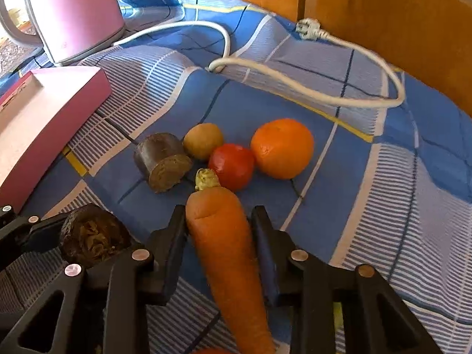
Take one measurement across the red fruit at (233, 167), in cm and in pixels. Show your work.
True size ≈ 2.8 cm
Edges: (209, 159), (252, 173)
Size in the image = sqrt((252 - 209)^2 + (173 - 159)^2) = 45 px
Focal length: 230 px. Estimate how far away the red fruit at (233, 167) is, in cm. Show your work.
Distance from the camera = focal length * true size / size in the image = 230 * 2.8 / 45 = 14.3 cm
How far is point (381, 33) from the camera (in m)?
0.217
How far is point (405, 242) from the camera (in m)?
0.103
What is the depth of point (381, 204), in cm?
12.2
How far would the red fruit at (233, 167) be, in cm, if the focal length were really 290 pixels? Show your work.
Distance from the camera = focal length * true size / size in the image = 290 * 2.8 / 45 = 18.0 cm
